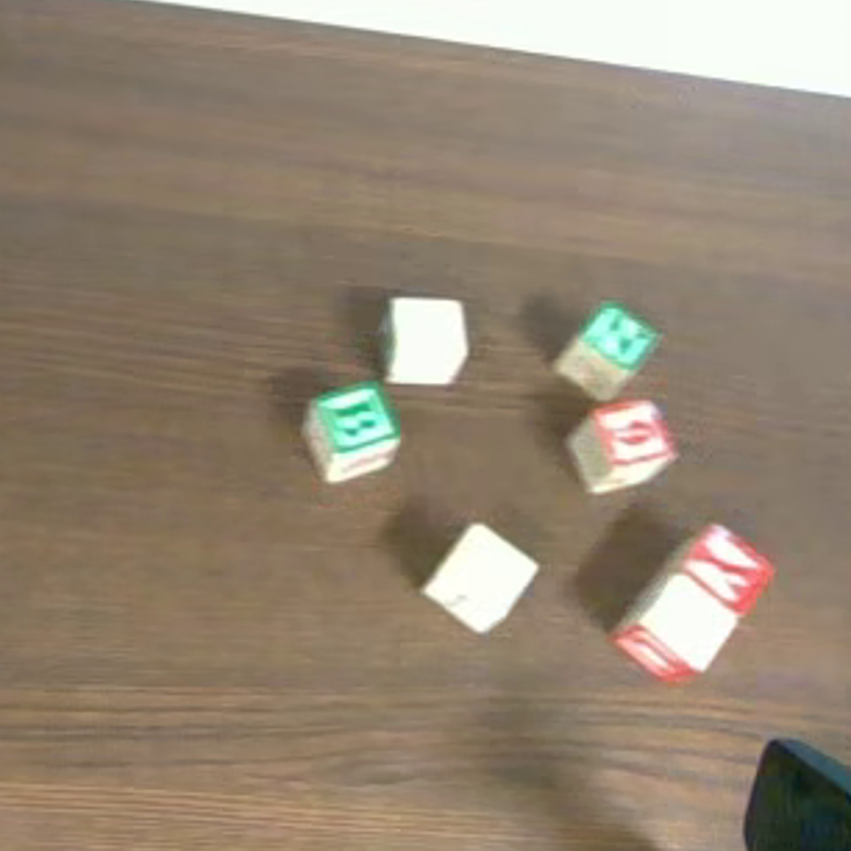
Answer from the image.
Input: Tell me how wide the pale outlined cube at (351, 421) is. [inches] Just the number.
Output: 1.5
